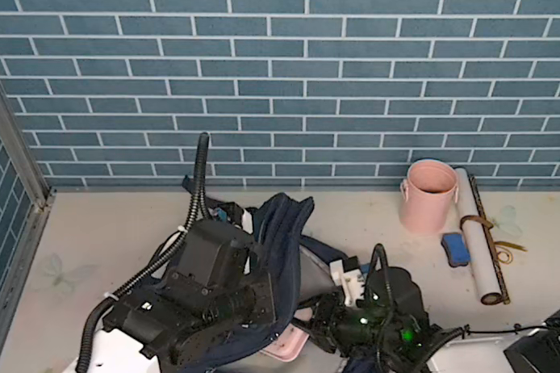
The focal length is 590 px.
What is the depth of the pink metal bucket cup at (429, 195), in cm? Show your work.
True size ≈ 14.8 cm
Endpoints: (429, 157), (429, 233)
Apparent size = 233 − 157 = 76 px
Distance = focal length × true size / apparent size = 590 × 14.8 / 76 = 114.9 cm
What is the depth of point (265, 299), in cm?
70.2
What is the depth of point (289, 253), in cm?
79.9
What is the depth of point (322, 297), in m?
0.874
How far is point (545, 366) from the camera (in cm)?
55.2
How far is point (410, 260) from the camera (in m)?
1.131
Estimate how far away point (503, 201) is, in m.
1.234
